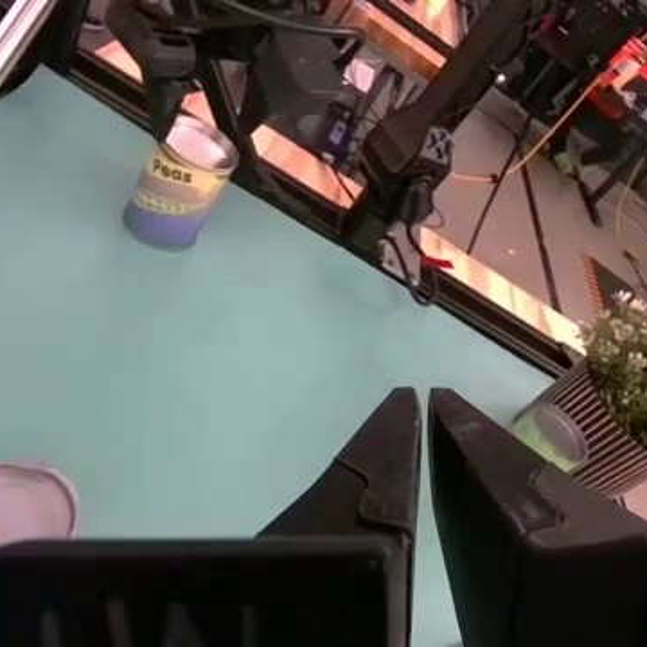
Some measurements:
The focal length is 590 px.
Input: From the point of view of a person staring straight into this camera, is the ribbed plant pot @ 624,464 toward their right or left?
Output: left
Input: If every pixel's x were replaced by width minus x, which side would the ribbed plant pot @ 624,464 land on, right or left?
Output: left
